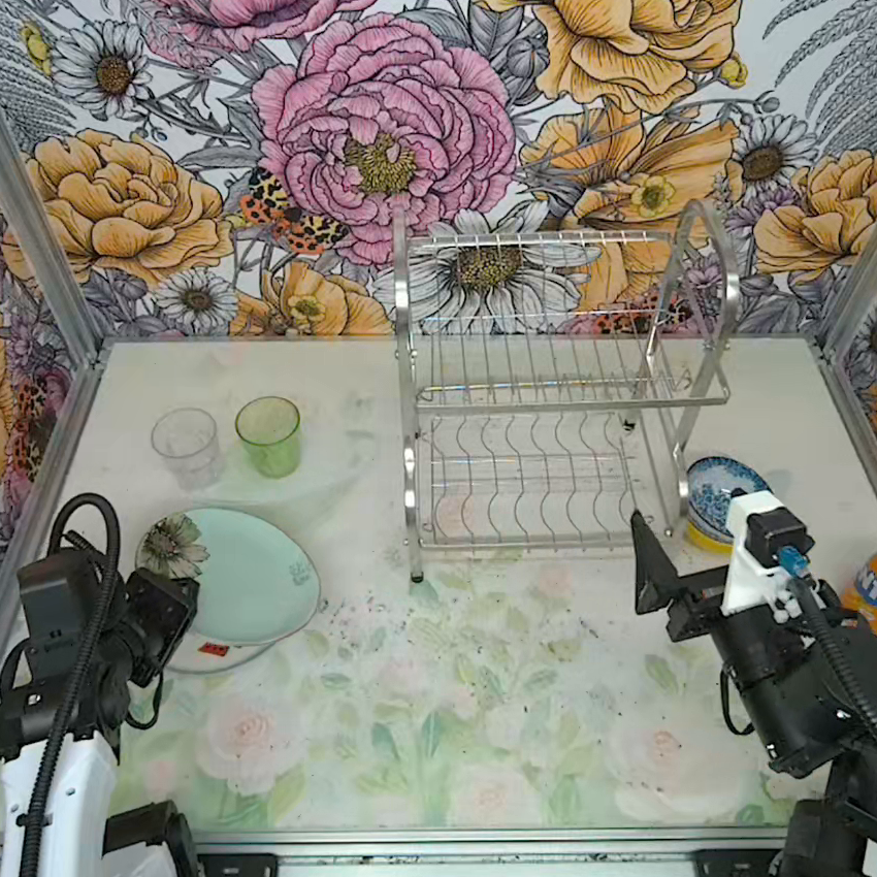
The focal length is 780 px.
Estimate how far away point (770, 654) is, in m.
0.56
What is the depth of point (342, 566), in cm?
97.1
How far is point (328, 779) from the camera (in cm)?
83.9
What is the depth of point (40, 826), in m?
0.49
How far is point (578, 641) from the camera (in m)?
0.93
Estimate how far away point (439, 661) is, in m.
0.91
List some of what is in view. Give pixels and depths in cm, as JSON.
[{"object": "green glass jar", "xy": [263, 428], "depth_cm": 103.6}, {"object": "clear glass cup", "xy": [193, 452], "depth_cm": 100.1}]
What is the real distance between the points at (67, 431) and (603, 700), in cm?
85.7
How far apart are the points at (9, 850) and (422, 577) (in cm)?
55.6
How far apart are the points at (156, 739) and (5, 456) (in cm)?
44.9
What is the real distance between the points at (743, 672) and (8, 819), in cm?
50.5
